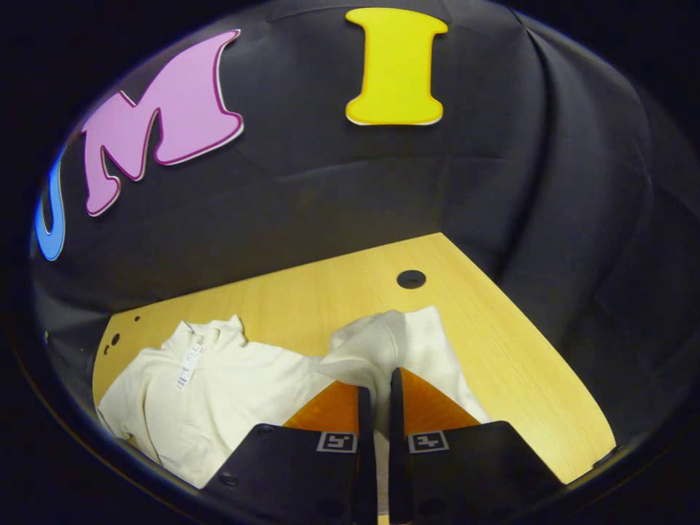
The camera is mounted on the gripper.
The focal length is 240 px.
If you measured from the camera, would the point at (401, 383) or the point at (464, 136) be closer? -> point at (401, 383)
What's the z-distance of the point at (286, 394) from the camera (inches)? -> 10.5
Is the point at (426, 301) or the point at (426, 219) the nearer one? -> point at (426, 301)
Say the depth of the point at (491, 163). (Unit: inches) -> 15.8
